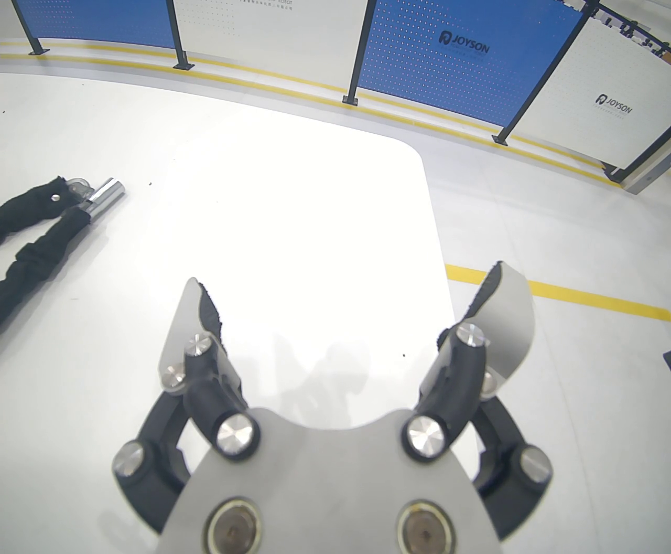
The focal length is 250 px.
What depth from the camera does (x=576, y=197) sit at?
210.0 centimetres

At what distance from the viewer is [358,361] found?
0.21 metres

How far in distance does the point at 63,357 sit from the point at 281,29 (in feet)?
8.84

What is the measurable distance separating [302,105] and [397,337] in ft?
7.92

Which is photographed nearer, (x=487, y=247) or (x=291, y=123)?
(x=291, y=123)

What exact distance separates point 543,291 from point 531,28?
200.6cm

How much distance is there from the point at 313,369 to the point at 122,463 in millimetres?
150

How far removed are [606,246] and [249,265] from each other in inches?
102.93

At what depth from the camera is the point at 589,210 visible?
6.599 ft

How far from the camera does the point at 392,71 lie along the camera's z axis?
2146 mm

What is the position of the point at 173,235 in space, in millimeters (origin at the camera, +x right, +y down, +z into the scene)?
(-160, -31, 247)

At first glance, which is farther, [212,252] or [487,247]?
[487,247]

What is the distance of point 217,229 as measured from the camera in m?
0.26

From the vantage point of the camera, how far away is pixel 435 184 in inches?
71.02

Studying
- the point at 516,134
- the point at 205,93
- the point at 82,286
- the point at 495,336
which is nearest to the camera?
the point at 495,336

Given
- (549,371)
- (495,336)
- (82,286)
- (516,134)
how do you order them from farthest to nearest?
(516,134) → (549,371) → (82,286) → (495,336)

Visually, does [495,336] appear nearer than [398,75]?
Yes

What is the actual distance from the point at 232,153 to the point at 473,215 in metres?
1.74

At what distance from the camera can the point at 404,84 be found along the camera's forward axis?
2.22 m

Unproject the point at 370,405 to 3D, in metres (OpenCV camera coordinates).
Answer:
(0.029, 0.108, 0.195)

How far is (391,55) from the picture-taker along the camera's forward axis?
2.04 metres

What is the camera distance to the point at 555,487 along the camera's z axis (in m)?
0.85

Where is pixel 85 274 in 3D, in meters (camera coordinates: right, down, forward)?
(-0.219, 0.006, 0.209)
